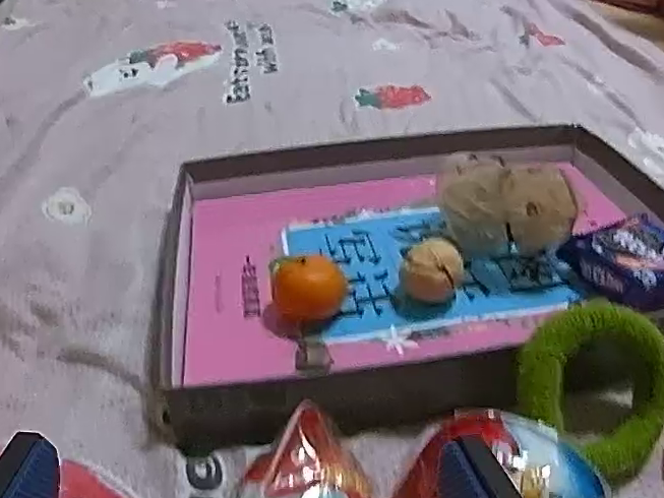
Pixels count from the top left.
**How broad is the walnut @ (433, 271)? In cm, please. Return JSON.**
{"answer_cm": 3.3}

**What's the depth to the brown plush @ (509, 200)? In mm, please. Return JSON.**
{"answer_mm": 321}

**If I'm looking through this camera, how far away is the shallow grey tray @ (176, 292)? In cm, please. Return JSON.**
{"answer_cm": 32.6}

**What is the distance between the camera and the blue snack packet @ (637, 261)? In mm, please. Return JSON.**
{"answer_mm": 283}

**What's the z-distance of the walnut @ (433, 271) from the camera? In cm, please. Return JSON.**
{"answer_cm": 30.2}

